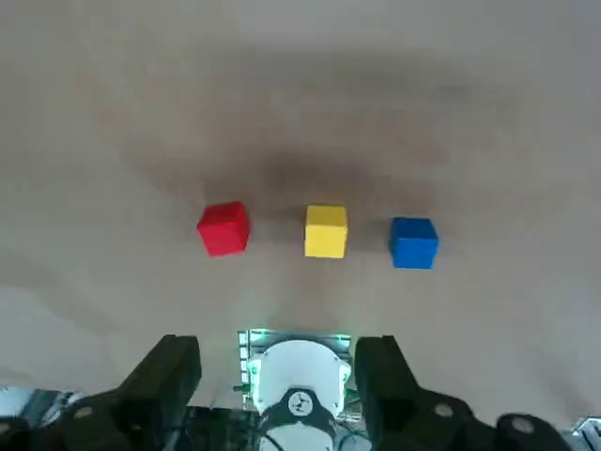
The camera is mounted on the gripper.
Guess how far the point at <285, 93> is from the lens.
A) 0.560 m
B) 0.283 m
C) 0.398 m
C
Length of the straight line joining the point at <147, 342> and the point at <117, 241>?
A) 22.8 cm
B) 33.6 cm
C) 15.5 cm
A
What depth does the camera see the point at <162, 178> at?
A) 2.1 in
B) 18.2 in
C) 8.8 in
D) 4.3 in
B
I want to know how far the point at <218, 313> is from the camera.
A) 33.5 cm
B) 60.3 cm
B
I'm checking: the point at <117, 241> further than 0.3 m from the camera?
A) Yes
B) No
A
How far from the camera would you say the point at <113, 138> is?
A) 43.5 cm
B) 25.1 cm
A
